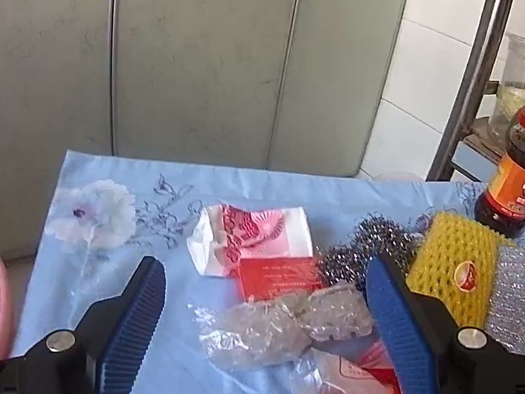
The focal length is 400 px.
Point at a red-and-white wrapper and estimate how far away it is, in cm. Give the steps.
Location: (225, 235)
Endpoints: (187, 242), (309, 235)
Size in the image = sqrt((309 - 187)**2 + (242 - 235)**2) = 122 px
Real size ~ 9.4 cm
Depth = focal length * real size / size in the image = 400 * 9.4 / 122 = 30.8 cm
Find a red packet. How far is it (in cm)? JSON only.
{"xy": [265, 278], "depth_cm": 26.5}
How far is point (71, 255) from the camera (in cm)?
26.9
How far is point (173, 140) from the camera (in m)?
0.842
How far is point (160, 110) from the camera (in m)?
0.791
